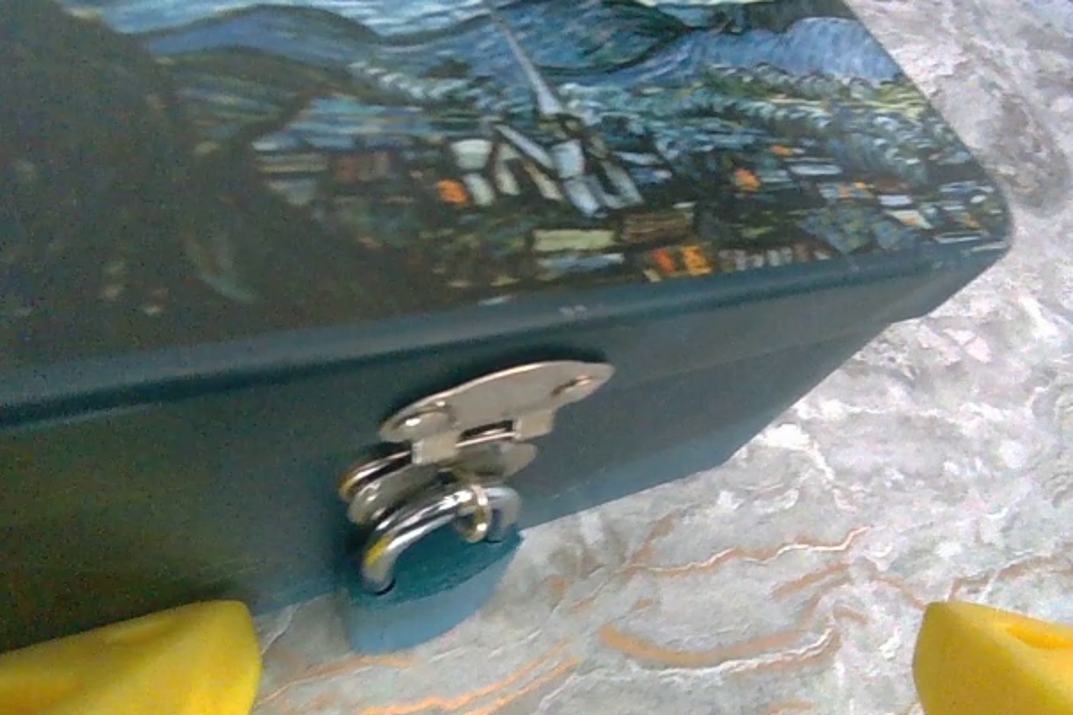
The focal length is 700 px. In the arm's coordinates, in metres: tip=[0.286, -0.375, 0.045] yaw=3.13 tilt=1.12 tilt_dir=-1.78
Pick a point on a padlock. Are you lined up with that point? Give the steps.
Padlock: at (433, 598)
Going straight down, the gripper lands at: (519, 686)
Gap right in the image ≈ -0.020 m
Gap up in the image ≈ 0.005 m
Image right, in the arm's axes = (cos(yaw), sin(yaw)) = (cos(3.13), sin(3.13)) = (-1.000, 0.012)
Image up, in the arm's axes = (-sin(yaw), cos(yaw)) = (-0.012, -1.000)
Move = gap right × image right + gap up × image up = -0.020 × (-1.000, 0.012) + 0.005 × (-0.012, -1.000) = (0.020, -0.005) m
New position = tip + move = (0.286, -0.375) + (0.020, -0.005) = (0.306, -0.380) m
Distance to move = √(0.020² + (-0.005)²) = 0.021 m
Lined up (within 0.02 m)? 0.021 ≥ 0.02, so no
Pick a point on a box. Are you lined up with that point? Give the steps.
Box: at (532, 220)
Going straight down, the gripper lands at: (519, 686)
Gap right in the image ≈ -0.025 m
Gap up in the image ≈ 0.022 m
Image right, in the arm's axes = (cos(yaw), sin(yaw)) = (cos(3.13), sin(3.13)) = (-1.000, 0.012)
Image up, in the arm's axes = (-sin(yaw), cos(yaw)) = (-0.012, -1.000)
Move = gap right × image right + gap up × image up = -0.025 × (-1.000, 0.012) + 0.022 × (-0.012, -1.000) = (0.025, -0.022) m
New position = tip + move = (0.286, -0.375) + (0.025, -0.022) = (0.311, -0.397) m
Distance to move = √(0.025² + (-0.022)²) = 0.033 m
Lined up (within 0.02 m)? 0.033 ≥ 0.02, so no
